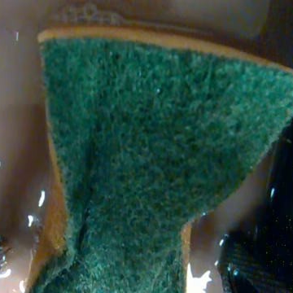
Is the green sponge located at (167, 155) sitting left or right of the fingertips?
Going by the photo, right.
